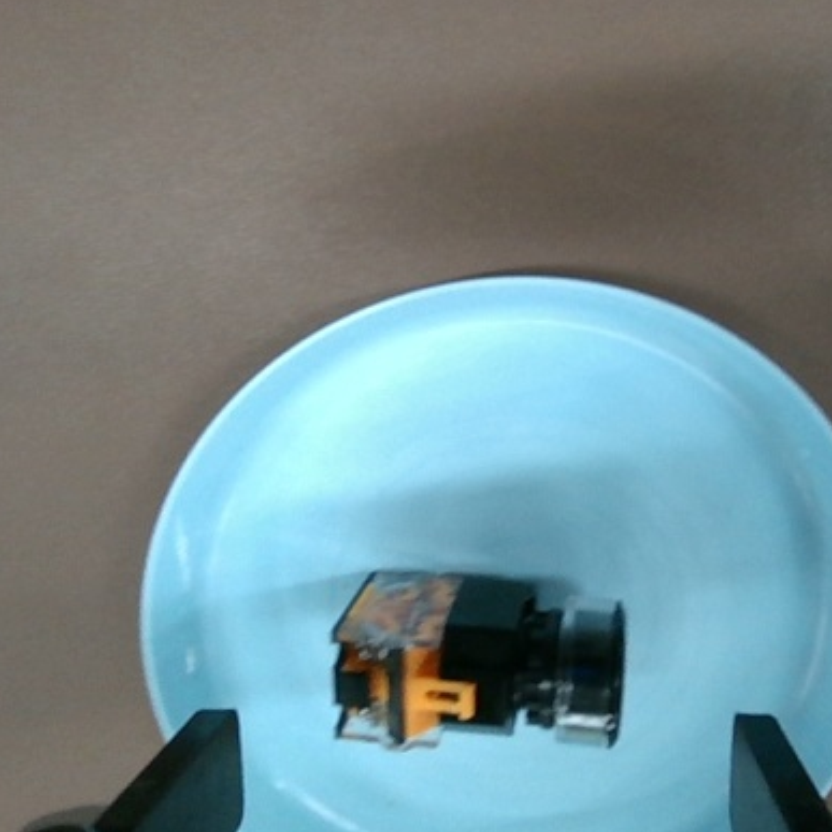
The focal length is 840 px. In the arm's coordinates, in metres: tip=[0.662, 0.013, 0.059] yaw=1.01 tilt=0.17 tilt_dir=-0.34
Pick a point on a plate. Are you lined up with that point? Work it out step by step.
Plate: pixel (532, 413)
Spot straight below the gripper: (487, 696)
Error right in the picture: about 0.012 m
Error up in the picture: about 0.057 m
Picture right, in the arm's axes = (cos(yaw), sin(yaw)) = (cos(1.01), sin(1.01)) = (0.532, 0.847)
Picture up, in the arm's axes = (-sin(yaw), cos(yaw)) = (-0.847, 0.532)
Move = error right * picture right + error up * picture up = 0.012 * (0.532, 0.847) + 0.057 * (-0.847, 0.532) = (-0.042, 0.040) m
Goal = tip + move = (0.662, 0.013) + (-0.042, 0.040) = (0.620, 0.053) m
Length of the move = sqrt((-0.042)^2 + 0.040^2) = 0.058 m
Lined up (within 0.02 m)? 0.058 >= 0.02, so no
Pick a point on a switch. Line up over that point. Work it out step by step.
Switch: pixel (478, 661)
Spot straight below the gripper: (487, 696)
Error right in the picture: about -0.003 m
Error up in the picture: about 0.008 m
Picture right, in the arm's axes = (cos(yaw), sin(yaw)) = (cos(1.01), sin(1.01)) = (0.532, 0.847)
Picture up, in the arm's axes = (-sin(yaw), cos(yaw)) = (-0.847, 0.532)
Move = error right * picture right + error up * picture up = -0.003 * (0.532, 0.847) + 0.008 * (-0.847, 0.532) = (-0.008, 0.002) m
Goal = tip + move = (0.662, 0.013) + (-0.008, 0.002) = (0.654, 0.015) m
Length of the move = sqrt((-0.008)^2 + 0.002^2) = 0.008 m
Lined up to begin with (within 0.02 m)? 0.008 < 0.02, so yes
